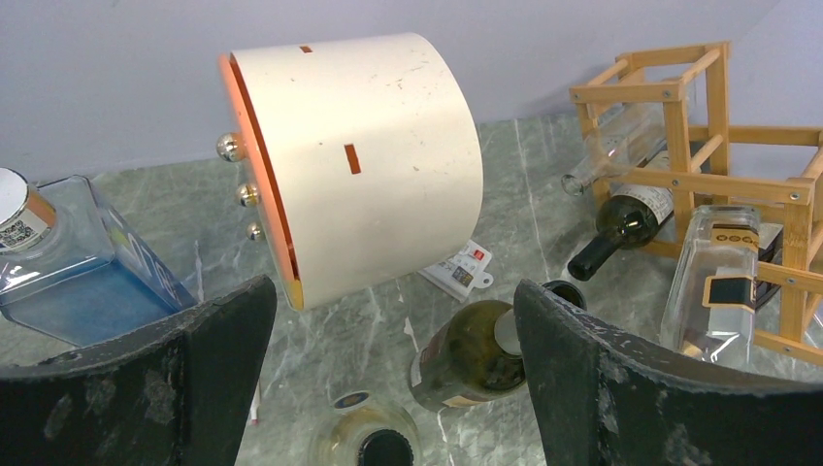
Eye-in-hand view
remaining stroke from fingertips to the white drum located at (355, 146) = 16.2 centimeters
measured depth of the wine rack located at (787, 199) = 39.7 centimeters
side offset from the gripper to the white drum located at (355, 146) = 3.5 centimeters left
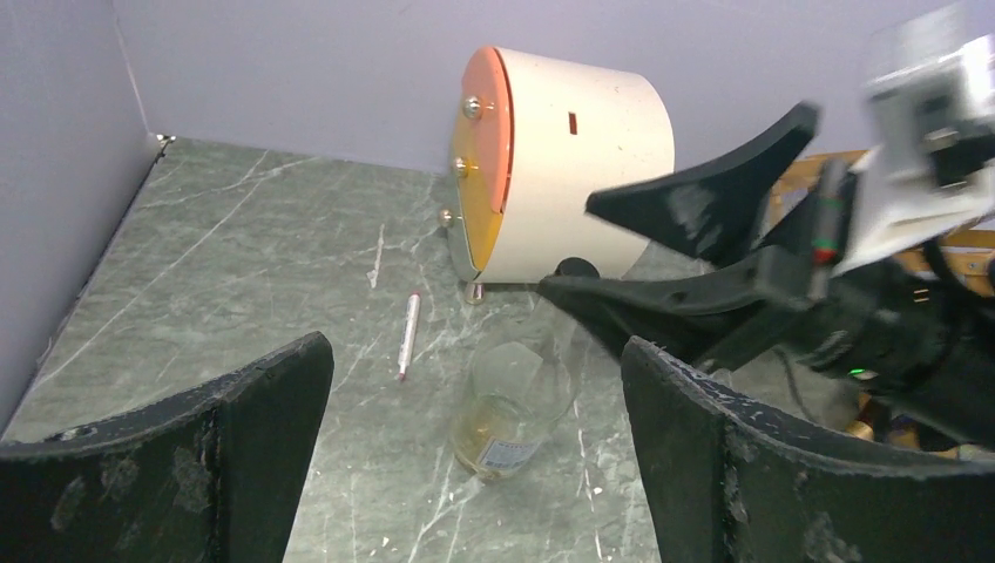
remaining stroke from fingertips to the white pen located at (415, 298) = 27.5 centimeters
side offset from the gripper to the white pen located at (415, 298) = 8.9 centimeters left
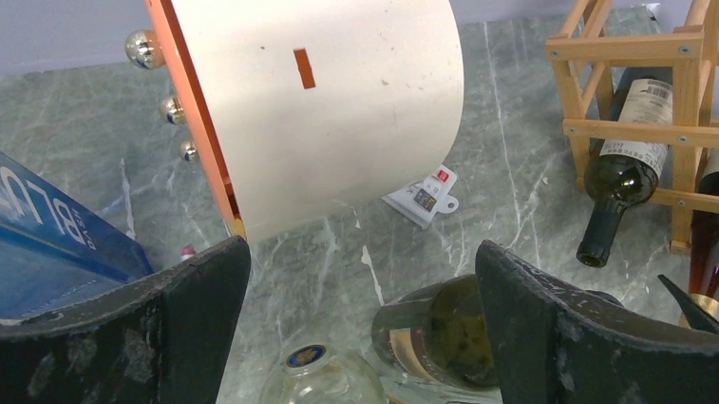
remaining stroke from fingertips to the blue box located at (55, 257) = 2.8 centimeters
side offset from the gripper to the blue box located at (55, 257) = 16.3 centimeters left
